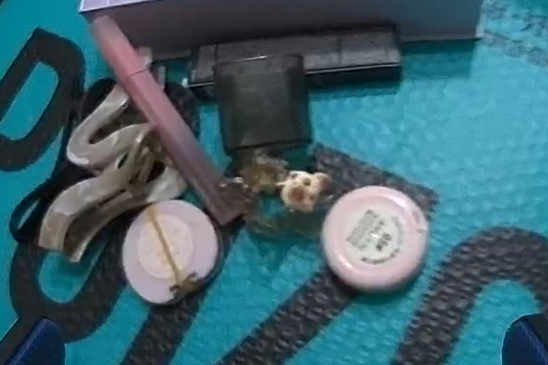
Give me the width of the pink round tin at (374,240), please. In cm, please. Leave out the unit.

5.0

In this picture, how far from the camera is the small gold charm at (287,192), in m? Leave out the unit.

0.241

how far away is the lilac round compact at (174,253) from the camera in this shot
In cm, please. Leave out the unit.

26.4

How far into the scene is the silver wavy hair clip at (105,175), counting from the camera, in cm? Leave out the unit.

26.6

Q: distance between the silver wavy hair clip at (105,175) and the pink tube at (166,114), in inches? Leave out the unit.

1.8

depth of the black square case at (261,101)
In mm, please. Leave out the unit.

250

